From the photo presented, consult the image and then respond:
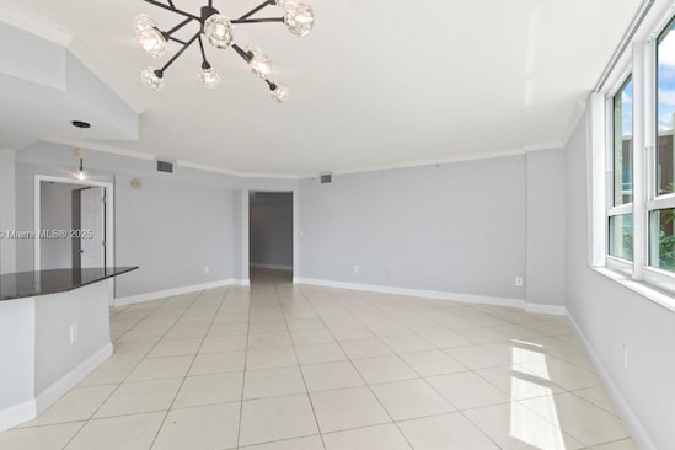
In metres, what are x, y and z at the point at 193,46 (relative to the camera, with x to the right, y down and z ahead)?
(-0.99, -1.22, 2.16)

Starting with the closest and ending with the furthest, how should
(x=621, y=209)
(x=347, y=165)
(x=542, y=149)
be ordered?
(x=621, y=209) → (x=542, y=149) → (x=347, y=165)

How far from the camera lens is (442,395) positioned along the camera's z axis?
227 cm

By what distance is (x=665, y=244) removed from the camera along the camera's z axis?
1.87 metres

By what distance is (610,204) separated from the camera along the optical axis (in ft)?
9.39

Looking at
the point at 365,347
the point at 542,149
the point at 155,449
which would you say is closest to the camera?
the point at 155,449

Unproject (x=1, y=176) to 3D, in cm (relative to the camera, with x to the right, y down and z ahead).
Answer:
(-399, -57, 366)

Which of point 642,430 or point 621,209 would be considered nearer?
point 642,430

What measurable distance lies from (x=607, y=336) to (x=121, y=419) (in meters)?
3.51

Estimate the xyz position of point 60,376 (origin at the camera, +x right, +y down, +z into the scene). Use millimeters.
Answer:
(-2067, 1135, 2260)

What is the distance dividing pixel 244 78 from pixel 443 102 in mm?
1905

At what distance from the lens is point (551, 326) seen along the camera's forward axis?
12.8ft

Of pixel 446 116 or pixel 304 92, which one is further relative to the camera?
pixel 446 116

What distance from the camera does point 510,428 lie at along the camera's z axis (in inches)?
74.3

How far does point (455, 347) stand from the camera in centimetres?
322

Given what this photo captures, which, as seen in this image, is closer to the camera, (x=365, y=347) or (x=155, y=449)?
(x=155, y=449)

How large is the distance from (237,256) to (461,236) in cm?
463

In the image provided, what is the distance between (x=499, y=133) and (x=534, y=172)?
0.98 metres

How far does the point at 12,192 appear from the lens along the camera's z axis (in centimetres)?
376

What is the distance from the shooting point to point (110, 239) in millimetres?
4874

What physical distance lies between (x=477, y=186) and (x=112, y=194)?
19.3 ft

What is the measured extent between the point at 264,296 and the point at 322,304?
1253 millimetres

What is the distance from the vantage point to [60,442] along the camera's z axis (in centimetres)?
174
